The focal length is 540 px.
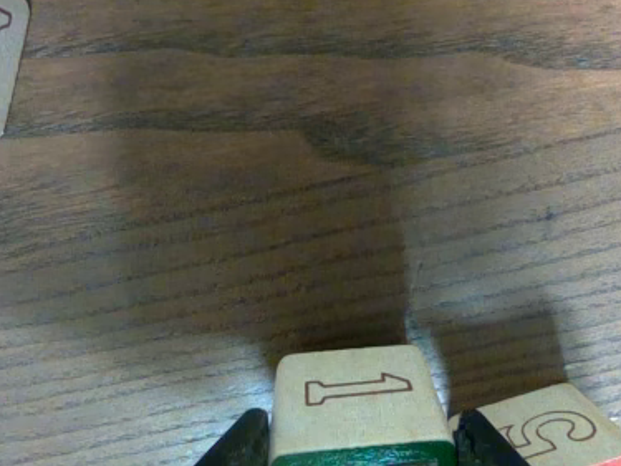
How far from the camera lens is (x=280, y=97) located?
0.361 feet

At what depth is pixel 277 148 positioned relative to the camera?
0.11 m

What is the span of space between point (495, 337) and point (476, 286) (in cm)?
1.3

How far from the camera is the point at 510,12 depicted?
0.354 ft

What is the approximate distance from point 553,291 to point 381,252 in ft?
0.13

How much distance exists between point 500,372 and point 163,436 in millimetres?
77

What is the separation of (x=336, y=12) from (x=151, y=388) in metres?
0.09

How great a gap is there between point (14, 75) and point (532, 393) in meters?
0.13

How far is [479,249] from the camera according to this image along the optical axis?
11.5 cm

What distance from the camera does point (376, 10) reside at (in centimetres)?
10.8

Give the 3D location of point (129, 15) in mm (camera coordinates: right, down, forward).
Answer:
(-34, -42, 108)

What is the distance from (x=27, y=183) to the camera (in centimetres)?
11.2

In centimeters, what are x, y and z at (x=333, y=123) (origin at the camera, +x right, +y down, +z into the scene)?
(0.5, -2.2, 11.1)

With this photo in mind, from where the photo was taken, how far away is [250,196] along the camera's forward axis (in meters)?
0.11

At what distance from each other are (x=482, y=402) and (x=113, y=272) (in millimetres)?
86

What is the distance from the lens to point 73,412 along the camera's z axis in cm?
11.9

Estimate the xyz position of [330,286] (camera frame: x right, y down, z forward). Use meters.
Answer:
(0.004, 0.011, 0.115)

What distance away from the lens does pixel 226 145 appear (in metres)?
0.11
